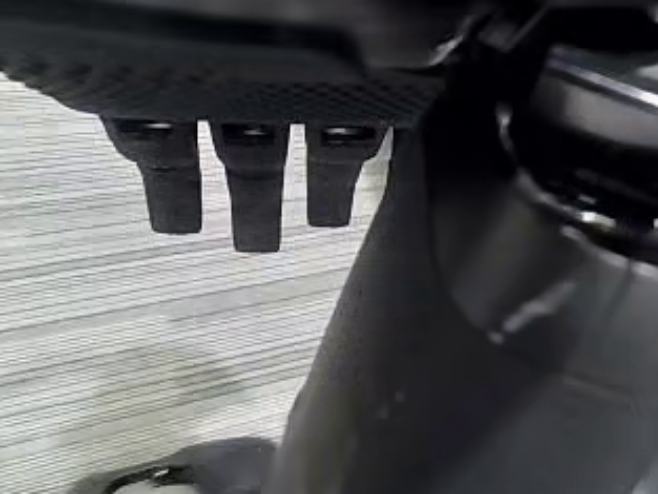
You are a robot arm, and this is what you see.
What distance is the point at (286, 36) from the camera at? Reply in plain English. 6.5 cm or so.
What distance is the point at (507, 356) from the camera at? Reply in plain English. 7.2 cm or so.
What distance is the point at (318, 211) from the camera at? Reply in plain English. 16.5 cm or so.
What distance is the point at (158, 364) from the camera at? Reply in plain English. 60.3 cm or so.
